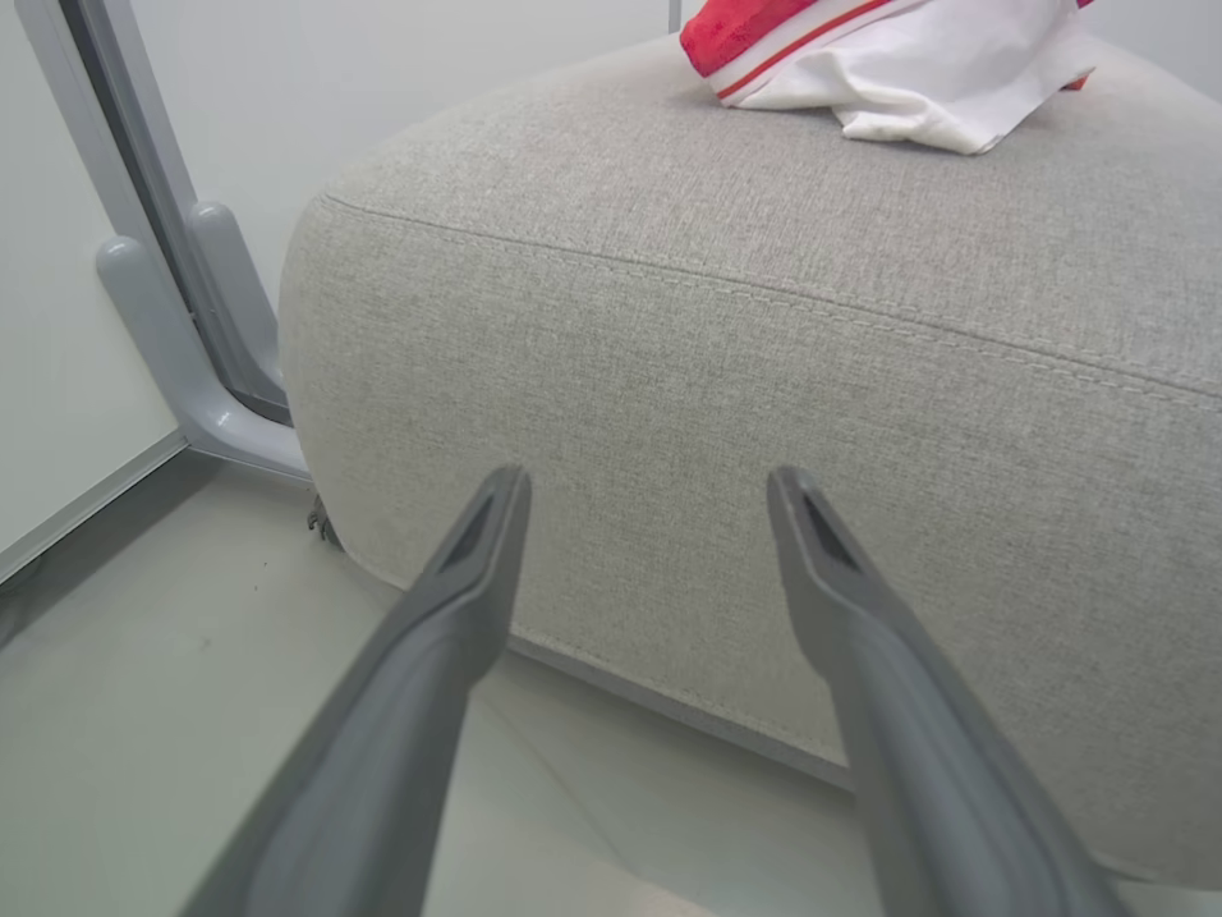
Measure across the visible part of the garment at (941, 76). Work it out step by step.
Actual span ≈ 16.1 cm
Endpoints: (703, 76), (1080, 76)
Span in the image = 1080 − 703 = 377 px
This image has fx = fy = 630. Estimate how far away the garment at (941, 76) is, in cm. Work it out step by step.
Distance from the camera = focal length × actual span / span in the image = 630 × 16.1 / 377 = 26.9 cm
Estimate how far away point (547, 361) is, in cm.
23.9
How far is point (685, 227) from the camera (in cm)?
23.1
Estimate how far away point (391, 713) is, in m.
0.066
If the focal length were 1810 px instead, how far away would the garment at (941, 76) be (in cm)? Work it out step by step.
Distance from the camera = focal length × actual span / span in the image = 1810 × 16.1 / 377 = 77.3 cm
